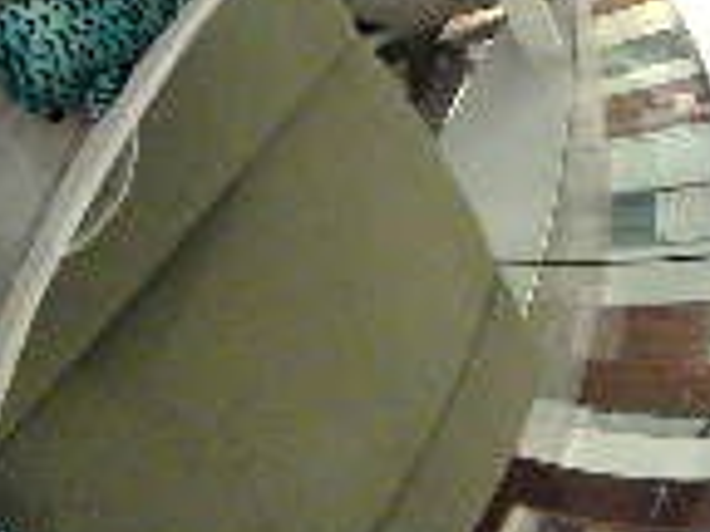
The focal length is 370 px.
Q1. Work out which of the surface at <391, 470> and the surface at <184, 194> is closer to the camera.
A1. surface at <184, 194>

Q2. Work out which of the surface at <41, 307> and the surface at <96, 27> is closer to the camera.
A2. surface at <96, 27>

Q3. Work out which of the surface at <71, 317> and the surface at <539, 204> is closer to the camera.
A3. surface at <71, 317>

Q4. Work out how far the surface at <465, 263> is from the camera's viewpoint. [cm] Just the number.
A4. 69.2

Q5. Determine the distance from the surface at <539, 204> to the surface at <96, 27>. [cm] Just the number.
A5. 342.8

